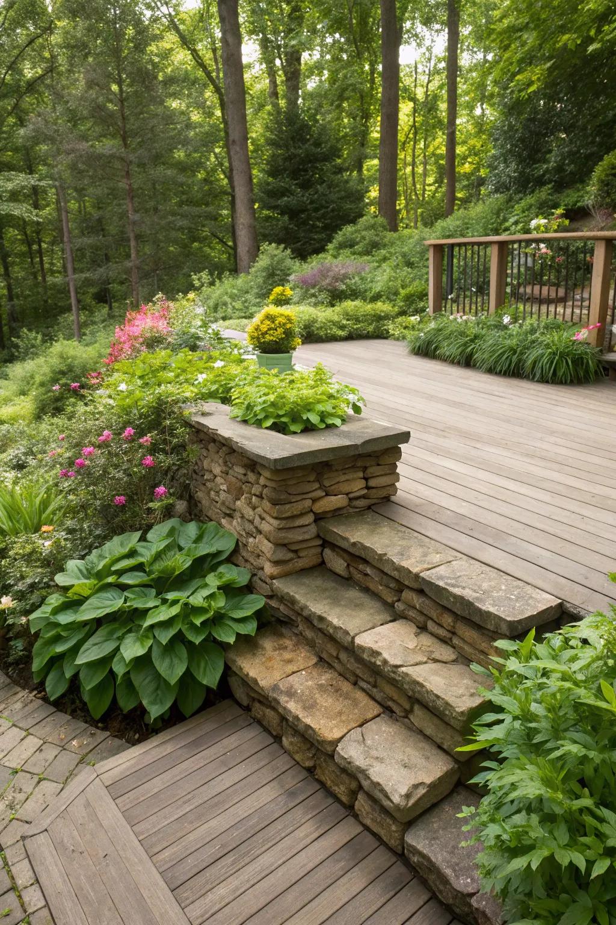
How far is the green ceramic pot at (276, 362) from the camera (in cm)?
438.3
